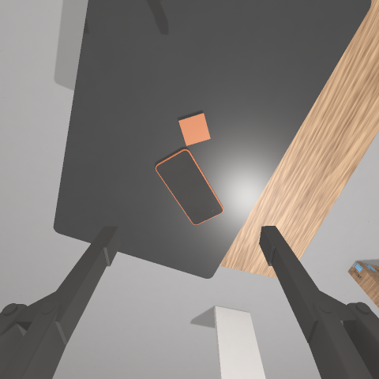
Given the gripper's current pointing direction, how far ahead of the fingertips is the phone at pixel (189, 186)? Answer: Roughly 10.8 inches ahead of the tips.
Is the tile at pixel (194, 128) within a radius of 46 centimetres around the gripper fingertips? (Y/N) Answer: Y.
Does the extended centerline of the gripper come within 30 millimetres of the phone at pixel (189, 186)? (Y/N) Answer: N.
